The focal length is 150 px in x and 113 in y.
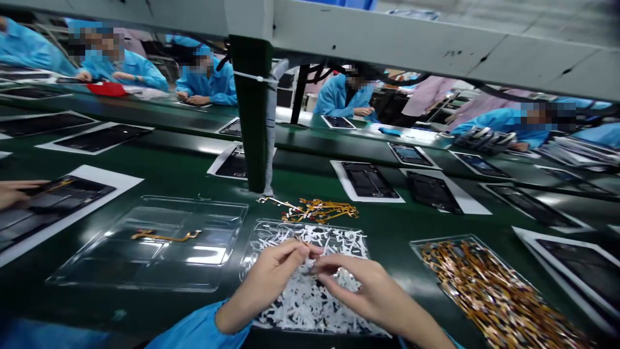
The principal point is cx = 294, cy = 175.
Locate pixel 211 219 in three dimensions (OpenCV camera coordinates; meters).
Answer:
(-0.208, 0.147, 0.380)

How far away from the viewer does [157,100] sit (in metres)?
1.00

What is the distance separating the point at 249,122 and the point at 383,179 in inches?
23.32

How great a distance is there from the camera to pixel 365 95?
1.22 metres

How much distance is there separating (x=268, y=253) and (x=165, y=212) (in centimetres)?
33.8

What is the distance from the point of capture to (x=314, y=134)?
96.0 centimetres

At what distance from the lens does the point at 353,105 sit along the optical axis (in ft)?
4.12

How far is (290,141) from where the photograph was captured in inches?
40.20

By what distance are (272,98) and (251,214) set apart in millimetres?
352

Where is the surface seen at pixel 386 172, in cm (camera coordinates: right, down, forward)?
(41.4, -1.7, 67.1)

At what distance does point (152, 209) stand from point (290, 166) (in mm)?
444

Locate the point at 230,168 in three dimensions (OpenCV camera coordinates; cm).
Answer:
(-23.1, -3.2, 54.9)

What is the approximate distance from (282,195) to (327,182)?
0.601 ft

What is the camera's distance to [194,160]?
0.56 metres

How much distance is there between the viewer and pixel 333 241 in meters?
0.37

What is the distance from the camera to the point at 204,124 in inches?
30.44

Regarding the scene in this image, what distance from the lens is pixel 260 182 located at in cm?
40.1
